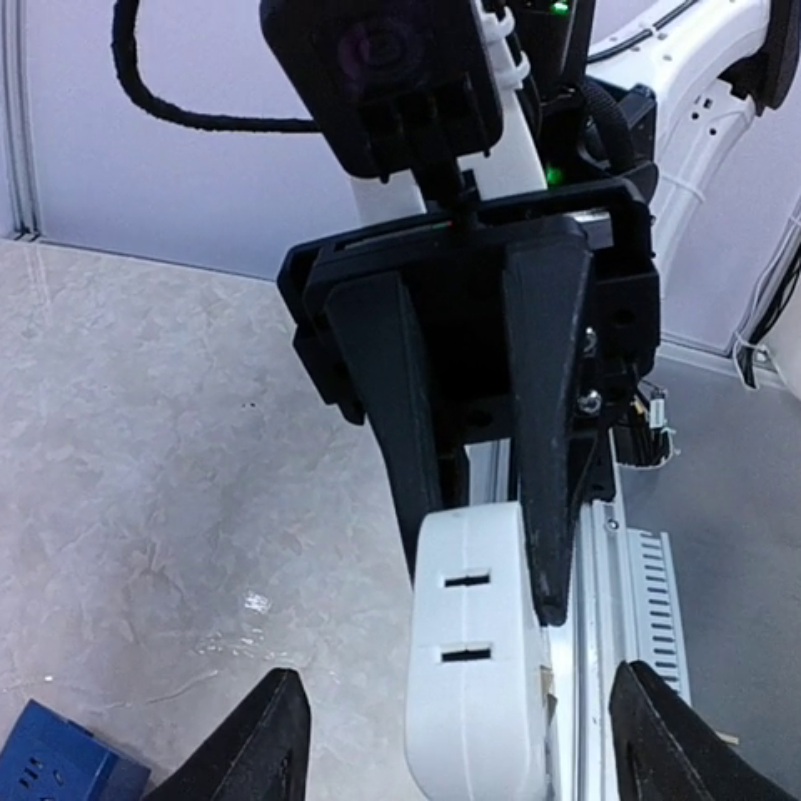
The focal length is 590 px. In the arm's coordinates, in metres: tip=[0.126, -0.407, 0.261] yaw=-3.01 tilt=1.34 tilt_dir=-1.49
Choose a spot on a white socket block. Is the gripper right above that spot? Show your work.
White socket block: at (478, 668)
Going straight down, the gripper lands at: (457, 693)
Offset right in the image ~ -0.003 m
Offset up in the image ~ -0.008 m, ignoring height (the point only appears above the landing spot because of the viewpoint)
Image right, in the arm's axes = (cos(yaw), sin(yaw)) = (cos(-3.01), sin(-3.01)) = (-0.991, -0.131)
Image up, in the arm's axes = (-sin(yaw), cos(yaw)) = (0.131, -0.991)
Move = offset right * image right + offset up * image up = -0.003 * (-0.991, -0.131) + (-0.008) * (0.131, -0.991) = (0.002, 0.008) m
New position = tip + move = (0.126, -0.407) + (0.002, 0.008) = (0.128, -0.399) m
Distance to move = sqrt(0.002**2 + 0.008**2) = 0.008 m
Lined up (within 0.02 m)? 0.008 < 0.02, so yes
